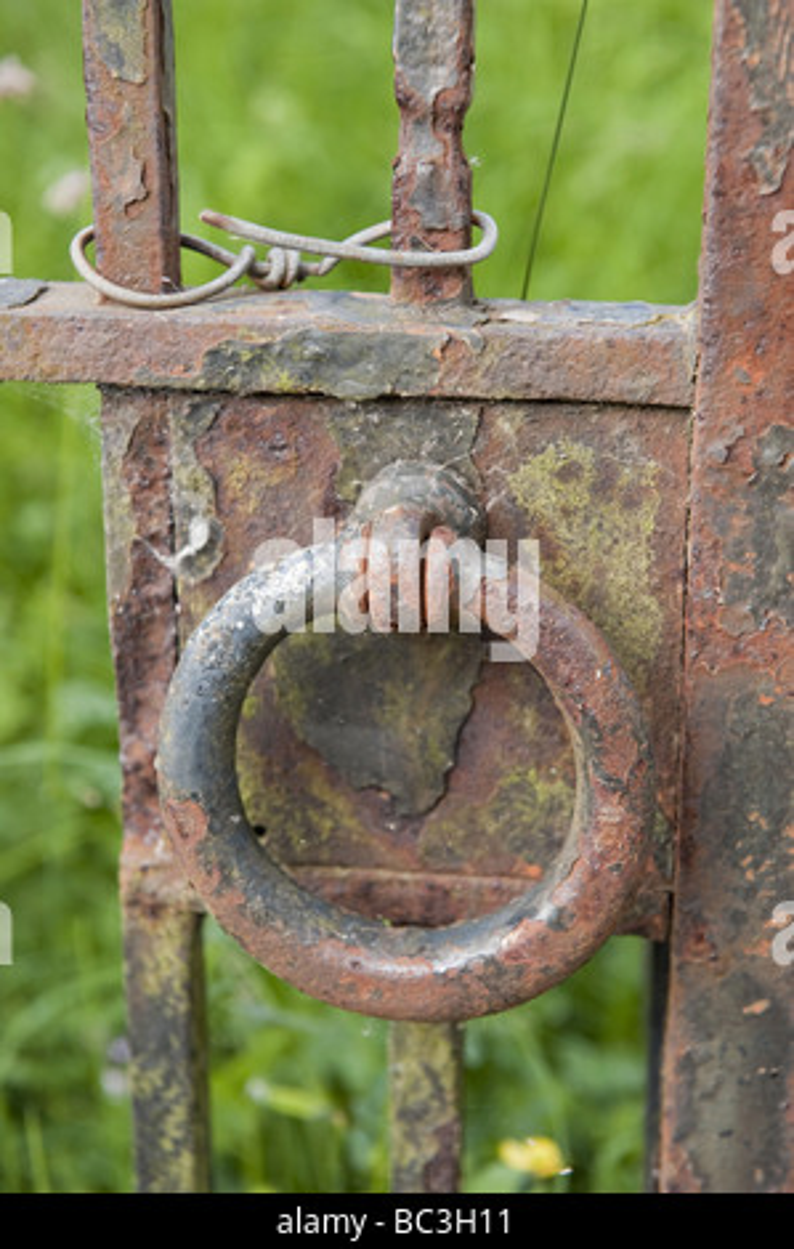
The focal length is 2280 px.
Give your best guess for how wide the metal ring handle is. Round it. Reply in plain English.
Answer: To grasp the metal ring handle, the gripper must open about 0.09 meters.
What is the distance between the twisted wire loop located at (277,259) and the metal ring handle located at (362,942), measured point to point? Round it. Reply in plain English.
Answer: The distance of the twisted wire loop located at (277,259) from the metal ring handle located at (362,942) is about 0.14 meters.
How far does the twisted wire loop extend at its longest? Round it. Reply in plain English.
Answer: The longest visible dimension of the twisted wire loop is 0.08 meters.
